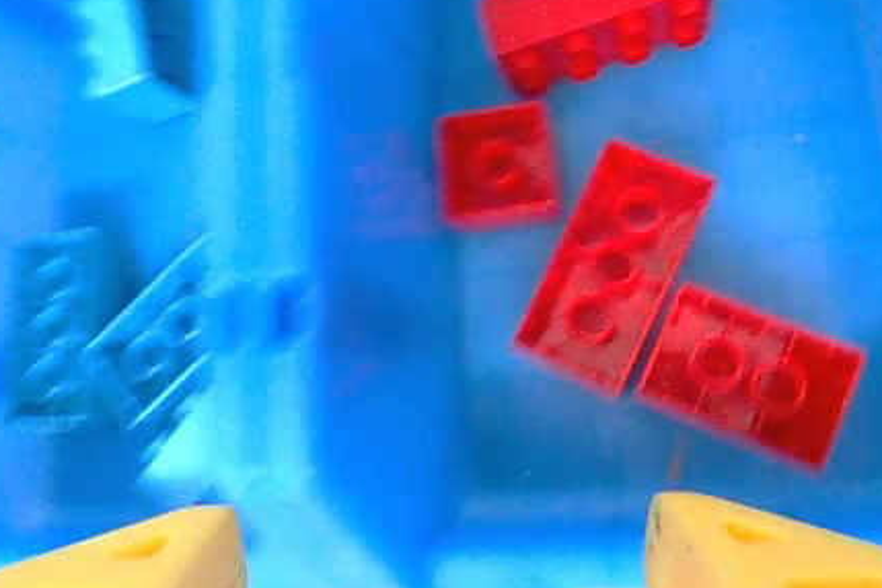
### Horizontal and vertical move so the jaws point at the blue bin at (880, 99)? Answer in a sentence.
Adjust 12.4 cm to the right and 1.1 cm up.

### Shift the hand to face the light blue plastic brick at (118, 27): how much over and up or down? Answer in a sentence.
10.8 cm to the left and 1.9 cm up should do it.

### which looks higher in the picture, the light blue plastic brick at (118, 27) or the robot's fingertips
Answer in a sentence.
In the picture, the light blue plastic brick at (118, 27) appears higher than the robot's fingertips.

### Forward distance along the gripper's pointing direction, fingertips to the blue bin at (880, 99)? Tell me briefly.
Something like 14.6 cm.

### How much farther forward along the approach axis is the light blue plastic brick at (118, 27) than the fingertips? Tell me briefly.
Still 20.6 cm.

